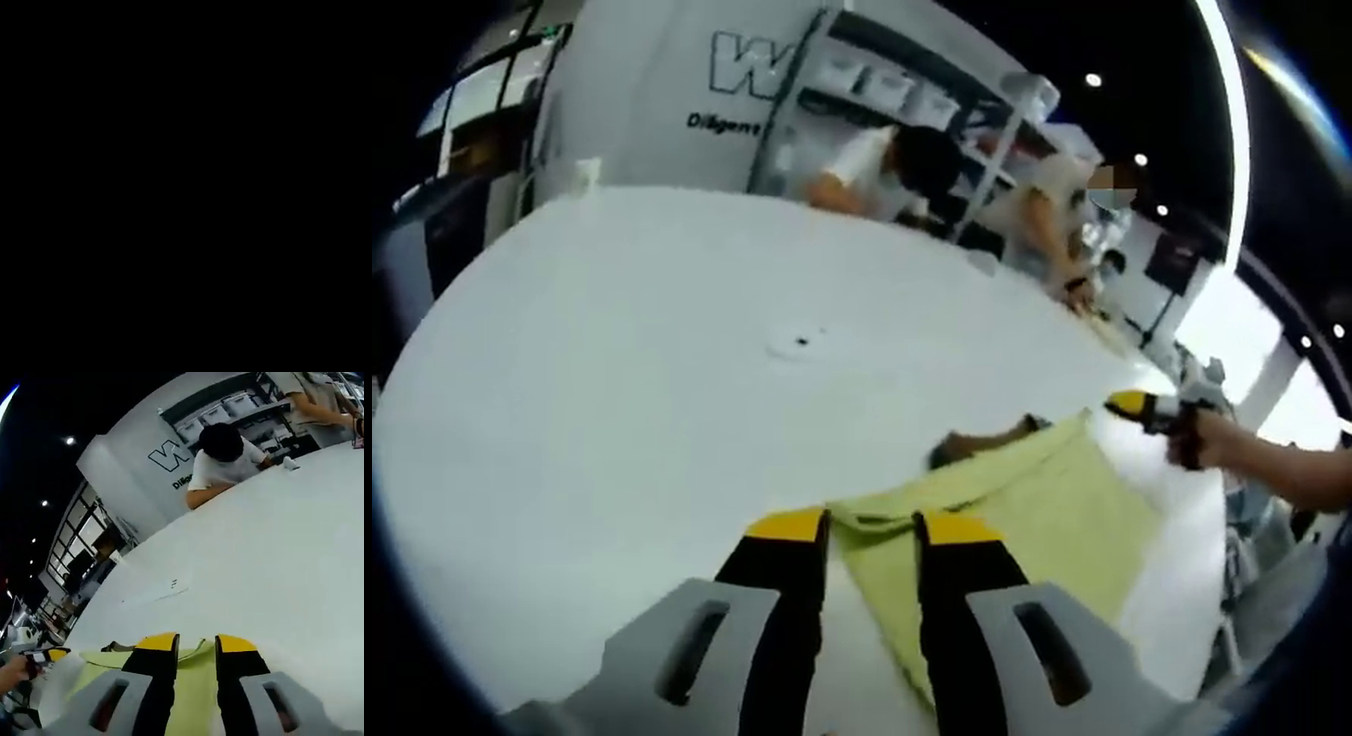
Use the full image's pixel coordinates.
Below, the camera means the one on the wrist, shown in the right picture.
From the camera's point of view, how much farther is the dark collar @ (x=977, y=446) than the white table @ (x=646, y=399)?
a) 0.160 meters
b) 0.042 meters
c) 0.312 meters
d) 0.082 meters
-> d
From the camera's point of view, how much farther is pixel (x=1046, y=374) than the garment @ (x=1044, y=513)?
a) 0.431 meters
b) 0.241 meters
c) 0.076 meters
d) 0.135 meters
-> b
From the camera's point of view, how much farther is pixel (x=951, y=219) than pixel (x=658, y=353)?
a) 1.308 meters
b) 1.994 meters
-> b
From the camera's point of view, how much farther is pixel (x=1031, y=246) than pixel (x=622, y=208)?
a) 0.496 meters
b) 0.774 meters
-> b
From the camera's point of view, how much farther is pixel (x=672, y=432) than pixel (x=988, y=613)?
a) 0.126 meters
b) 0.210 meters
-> a
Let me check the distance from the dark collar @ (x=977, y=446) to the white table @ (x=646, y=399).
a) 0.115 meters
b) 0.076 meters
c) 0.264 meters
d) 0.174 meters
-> c
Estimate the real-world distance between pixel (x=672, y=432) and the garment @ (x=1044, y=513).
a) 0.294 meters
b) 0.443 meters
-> a
